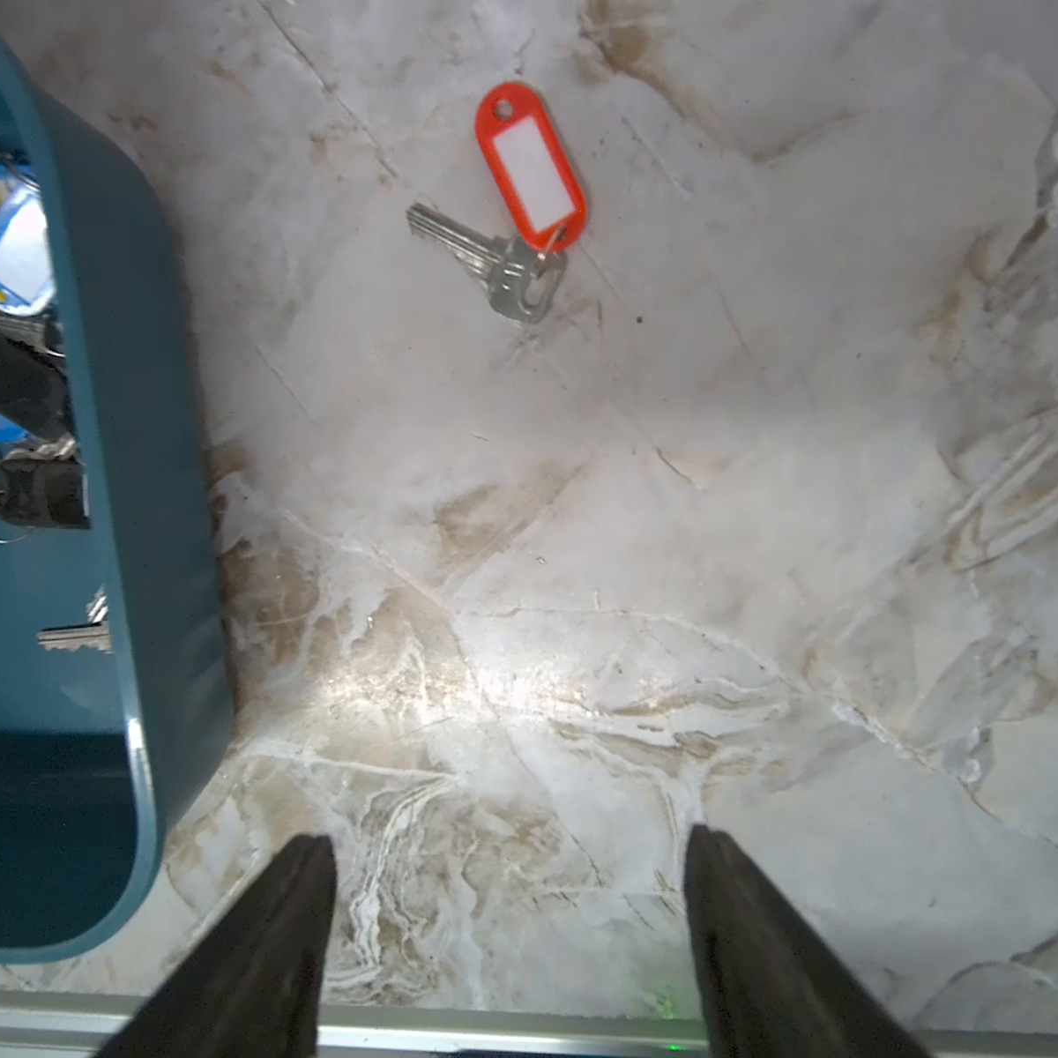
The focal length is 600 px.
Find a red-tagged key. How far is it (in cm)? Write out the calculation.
Location: (516, 130)
Opposite edges: (498, 182), (564, 153)
Span in the image = √((564 - 498)² + (182 - 153)²) = 72 px
Real span ≈ 2.2 cm
Distance from the camera = focal length × real span / span in the image = 600 × 2.2 / 72 = 18.3 cm
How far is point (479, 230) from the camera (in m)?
0.192
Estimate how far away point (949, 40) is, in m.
0.173
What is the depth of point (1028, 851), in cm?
21.5
